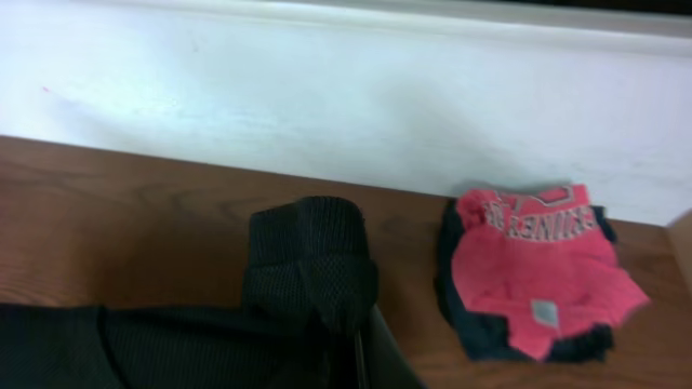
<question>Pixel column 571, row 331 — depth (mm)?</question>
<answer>Its depth is about 481 mm.</answer>
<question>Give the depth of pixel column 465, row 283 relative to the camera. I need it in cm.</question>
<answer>Pixel column 465, row 283 sits about 53.3 cm away.</answer>
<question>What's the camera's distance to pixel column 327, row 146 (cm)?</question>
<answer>Approximately 67.8 cm.</answer>
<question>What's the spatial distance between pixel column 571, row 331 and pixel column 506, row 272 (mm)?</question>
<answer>roughly 110 mm</answer>
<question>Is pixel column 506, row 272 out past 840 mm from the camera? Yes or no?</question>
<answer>No</answer>
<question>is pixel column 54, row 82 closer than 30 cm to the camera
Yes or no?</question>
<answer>No</answer>
